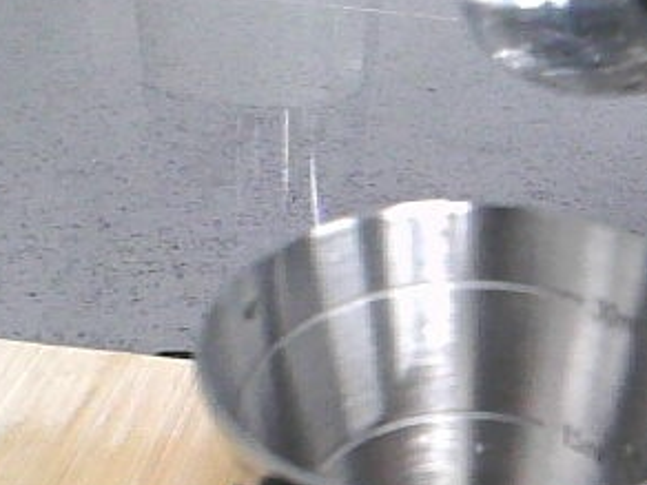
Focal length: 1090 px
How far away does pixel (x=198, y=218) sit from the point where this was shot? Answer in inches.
17.3 inches
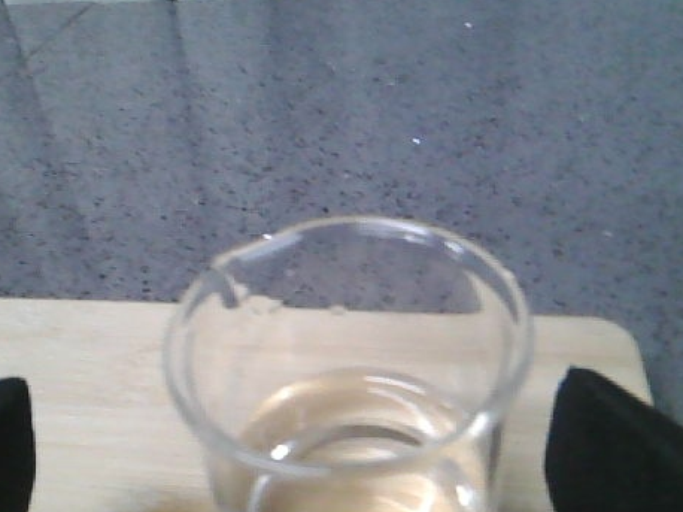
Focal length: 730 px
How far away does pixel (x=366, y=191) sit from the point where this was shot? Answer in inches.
10.5 inches
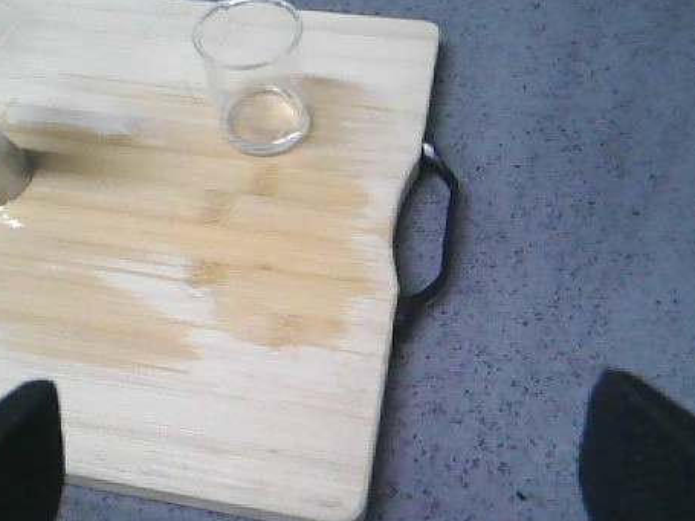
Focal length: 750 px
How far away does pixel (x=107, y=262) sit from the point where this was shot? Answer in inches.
13.0 inches
